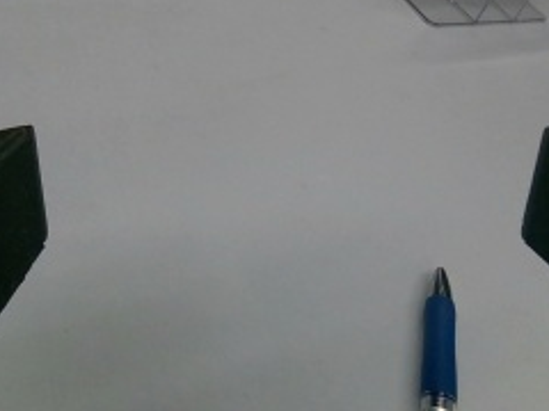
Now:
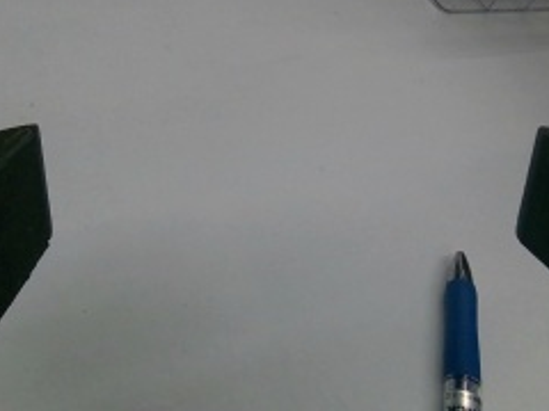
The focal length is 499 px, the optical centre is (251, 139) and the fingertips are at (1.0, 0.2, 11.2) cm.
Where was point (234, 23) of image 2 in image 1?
[222, 41]
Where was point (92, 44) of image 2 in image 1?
[83, 63]
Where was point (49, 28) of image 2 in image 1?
[40, 49]
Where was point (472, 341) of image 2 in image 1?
[449, 358]
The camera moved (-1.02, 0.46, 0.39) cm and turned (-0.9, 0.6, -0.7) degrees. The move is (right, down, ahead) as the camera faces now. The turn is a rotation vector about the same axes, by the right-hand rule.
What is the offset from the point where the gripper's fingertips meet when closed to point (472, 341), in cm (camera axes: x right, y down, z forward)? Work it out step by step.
Same point in image 1: (449, 358)
Lens distortion: small
Corrected for the turn = (449, 358) rotated by (0.9, -0.6, 0.7) degrees = (439, 350)
Disparity in x = 439 − 472 = -33 px
Pixels from centre = 439 − 251 = 188 px
Depth = (focal length × move right − pixels from centre × move ahead) ÷ disparity = (499 × (-1.02) − 188 × 0.39) ÷ (-33) = (-508.98 − 73.32) ÷ (-33) = -582.3 ÷ (-33) = 17.6 cm
Right of the camera = (x − centre x) × depth ÷ focal length = (472 − 251) × 17.6 ÷ 499 = 7.8 cm
Down from the camera = (y − centre y) × depth ÷ focal length = (341 − 139) × 17.6 ÷ 499 = 7.1 cm
From the fingertips = (right, down, depth) − fingertips = (7.8, 7.1, 17.6) − (1.0, 0.2, 11.2) = (6.8, 6.9, 6.4) cm
Between the fingers? no
